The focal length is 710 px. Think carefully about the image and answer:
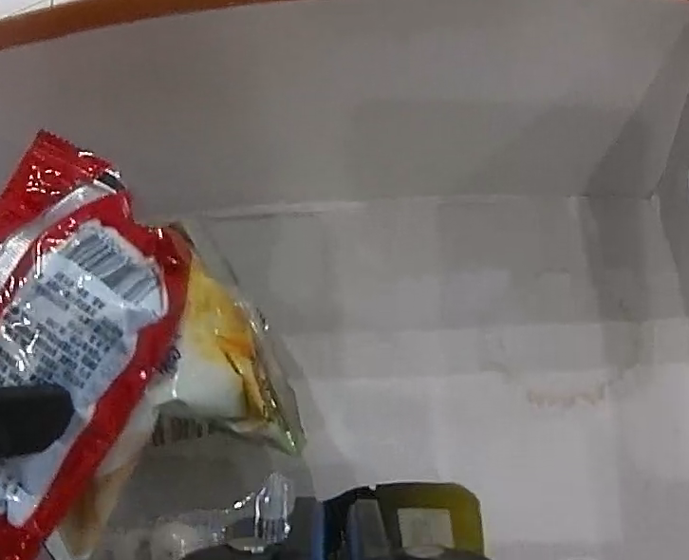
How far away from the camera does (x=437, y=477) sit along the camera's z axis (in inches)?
8.91

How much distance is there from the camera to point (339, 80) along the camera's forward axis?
22.5 centimetres

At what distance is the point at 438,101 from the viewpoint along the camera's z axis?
0.763ft

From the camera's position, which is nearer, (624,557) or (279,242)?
(624,557)

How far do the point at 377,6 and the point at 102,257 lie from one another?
10.7cm

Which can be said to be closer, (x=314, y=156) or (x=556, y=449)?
(x=556, y=449)

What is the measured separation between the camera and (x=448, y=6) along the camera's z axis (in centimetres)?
20.0

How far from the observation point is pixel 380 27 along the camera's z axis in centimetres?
20.7

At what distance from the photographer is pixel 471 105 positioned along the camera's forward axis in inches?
9.19

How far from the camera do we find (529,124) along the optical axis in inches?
9.42

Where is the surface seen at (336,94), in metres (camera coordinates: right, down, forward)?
(-0.003, -0.062, 0.230)

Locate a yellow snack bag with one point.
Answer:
[232,373]

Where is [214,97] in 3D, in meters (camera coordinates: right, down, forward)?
(-0.043, -0.061, 0.230)

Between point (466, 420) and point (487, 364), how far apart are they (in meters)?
0.022

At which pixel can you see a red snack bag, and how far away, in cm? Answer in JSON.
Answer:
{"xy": [62, 316], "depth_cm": 16.5}

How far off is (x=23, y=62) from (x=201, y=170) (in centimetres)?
7.9

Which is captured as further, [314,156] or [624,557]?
[314,156]

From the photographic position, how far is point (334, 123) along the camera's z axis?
242mm

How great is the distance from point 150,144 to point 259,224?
57 millimetres
